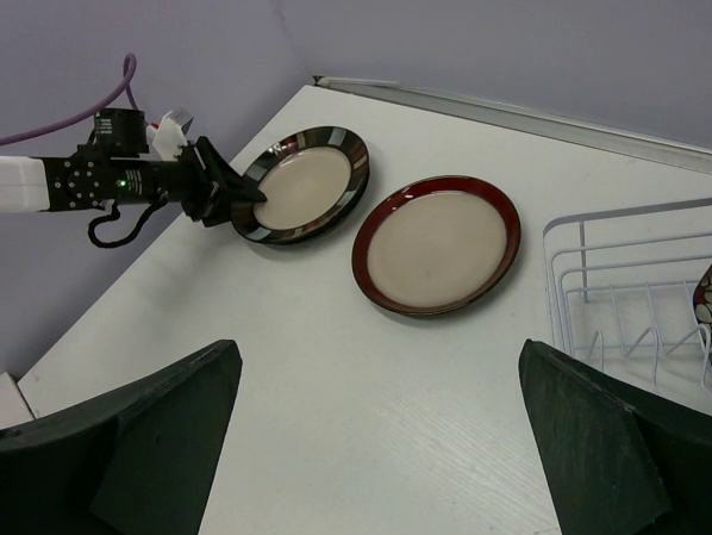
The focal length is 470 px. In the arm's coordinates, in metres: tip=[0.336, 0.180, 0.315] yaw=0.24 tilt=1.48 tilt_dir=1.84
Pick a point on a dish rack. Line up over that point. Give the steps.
Dish rack: at (625, 268)
Spot straight below the gripper: (504, 515)
Offset right in the image: about 0.153 m
Offset up in the image: about 0.216 m
Image right, in the arm's axes = (cos(yaw), sin(yaw)) = (cos(0.24), sin(0.24)) = (0.971, 0.238)
Image up, in the arm's axes = (-sin(yaw), cos(yaw)) = (-0.238, 0.971)
Move = offset right * image right + offset up * image up = 0.153 * (0.971, 0.238) + 0.216 * (-0.238, 0.971) = (0.097, 0.246) m
Goal = tip + move = (0.336, 0.180) + (0.097, 0.246) = (0.433, 0.426) m
Length of the move = sqrt(0.097^2 + 0.246^2) = 0.264 m
Lined up to begin with (within 0.02 m)? 0.264 >= 0.02, so no
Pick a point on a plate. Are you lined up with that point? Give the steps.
Plate: at (435, 247)
Spot straight below the gripper: (504, 515)
Offset right in the image: about -0.036 m
Offset up in the image: about 0.289 m
Image right, in the arm's axes = (cos(yaw), sin(yaw)) = (cos(0.24), sin(0.24)) = (0.971, 0.238)
Image up, in the arm's axes = (-sin(yaw), cos(yaw)) = (-0.238, 0.971)
Move = offset right * image right + offset up * image up = -0.036 * (0.971, 0.238) + 0.289 * (-0.238, 0.971) = (-0.104, 0.272) m
Goal = tip + move = (0.336, 0.180) + (-0.104, 0.272) = (0.232, 0.452) m
Length of the move = sqrt((-0.104)^2 + 0.272^2) = 0.291 m
Lined up (within 0.02 m)? 0.291 >= 0.02, so no
